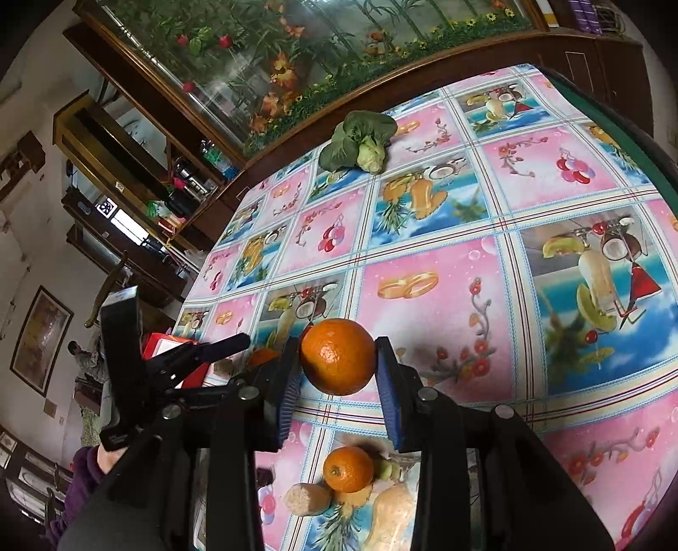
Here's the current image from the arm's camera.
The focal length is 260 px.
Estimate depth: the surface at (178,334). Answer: Approx. 46 cm.
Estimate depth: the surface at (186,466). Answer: Approx. 5 cm.
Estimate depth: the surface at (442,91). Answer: Approx. 34 cm.
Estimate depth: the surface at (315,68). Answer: Approx. 94 cm.
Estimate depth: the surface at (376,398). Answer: Approx. 17 cm.
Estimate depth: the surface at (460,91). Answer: Approx. 31 cm.
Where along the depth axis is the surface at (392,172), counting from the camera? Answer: Approx. 33 cm.
